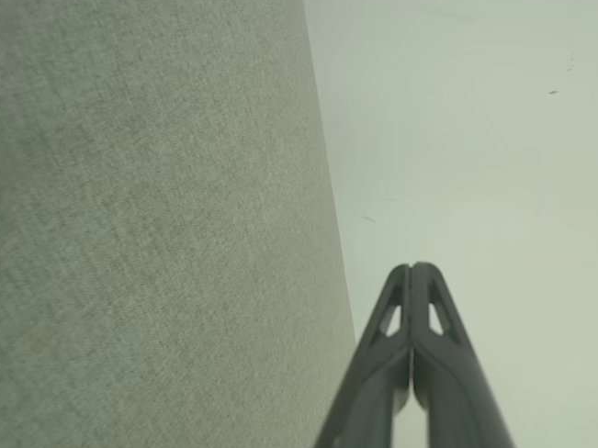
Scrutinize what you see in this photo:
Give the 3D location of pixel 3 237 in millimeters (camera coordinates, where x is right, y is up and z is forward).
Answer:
(-93, -5, 165)

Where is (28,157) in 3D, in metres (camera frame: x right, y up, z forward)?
(-0.090, 0.022, 0.176)

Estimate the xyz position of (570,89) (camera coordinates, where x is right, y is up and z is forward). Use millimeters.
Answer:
(291, 149, 441)

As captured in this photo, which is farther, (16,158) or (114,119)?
(114,119)

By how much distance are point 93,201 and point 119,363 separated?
69mm

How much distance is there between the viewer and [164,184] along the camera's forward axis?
241 millimetres

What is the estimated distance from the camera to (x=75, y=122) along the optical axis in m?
0.20

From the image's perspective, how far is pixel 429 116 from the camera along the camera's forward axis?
505 millimetres

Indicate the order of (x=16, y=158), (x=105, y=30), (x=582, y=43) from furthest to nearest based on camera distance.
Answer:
(x=582, y=43)
(x=105, y=30)
(x=16, y=158)

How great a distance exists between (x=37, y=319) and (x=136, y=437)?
75 millimetres

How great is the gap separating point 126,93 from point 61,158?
0.163 feet

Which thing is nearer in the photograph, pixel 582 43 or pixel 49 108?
pixel 49 108

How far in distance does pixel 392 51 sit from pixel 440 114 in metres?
0.09

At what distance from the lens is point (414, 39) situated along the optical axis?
1.616 feet

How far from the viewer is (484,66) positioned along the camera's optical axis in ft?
1.54

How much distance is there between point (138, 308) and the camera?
0.22 meters

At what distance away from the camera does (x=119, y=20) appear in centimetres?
22.4

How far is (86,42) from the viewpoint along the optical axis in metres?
0.20

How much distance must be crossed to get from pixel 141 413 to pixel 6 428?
61mm

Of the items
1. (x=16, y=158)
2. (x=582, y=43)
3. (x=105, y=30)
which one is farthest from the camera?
(x=582, y=43)

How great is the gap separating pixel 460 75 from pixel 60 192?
42.3 cm

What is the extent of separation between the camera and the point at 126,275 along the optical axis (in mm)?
216
